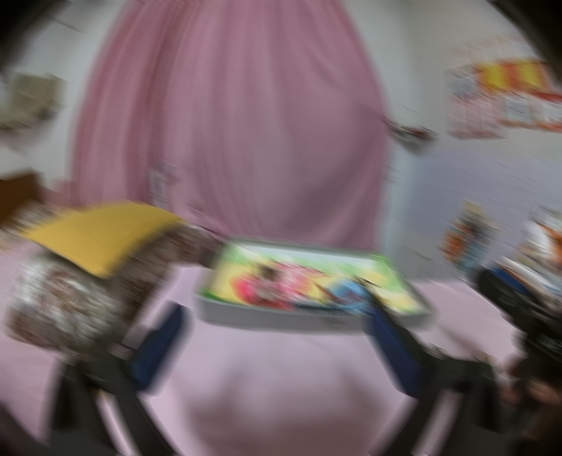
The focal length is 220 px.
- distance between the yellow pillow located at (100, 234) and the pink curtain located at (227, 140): 40.7 inches
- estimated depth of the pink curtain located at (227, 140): 48.4 inches
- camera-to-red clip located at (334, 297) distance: 11.2 inches
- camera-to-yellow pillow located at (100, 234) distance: 16.7 inches
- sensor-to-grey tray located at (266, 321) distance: 9.7 inches
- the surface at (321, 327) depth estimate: 10.0 inches
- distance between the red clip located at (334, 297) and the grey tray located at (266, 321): 3.9 inches
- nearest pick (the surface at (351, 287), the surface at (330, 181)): the surface at (351, 287)
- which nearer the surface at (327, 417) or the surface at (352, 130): the surface at (327, 417)
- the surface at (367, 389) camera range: 6.9 inches
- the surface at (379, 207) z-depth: 56.2 inches
